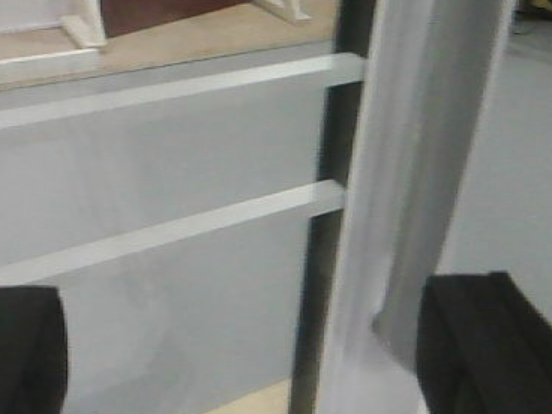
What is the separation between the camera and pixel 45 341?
0.109 meters

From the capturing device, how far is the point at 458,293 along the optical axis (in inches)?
4.42

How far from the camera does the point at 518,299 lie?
11.4 centimetres

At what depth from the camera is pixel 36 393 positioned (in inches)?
4.10

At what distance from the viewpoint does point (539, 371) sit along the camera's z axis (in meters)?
0.097

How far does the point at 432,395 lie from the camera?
117 mm
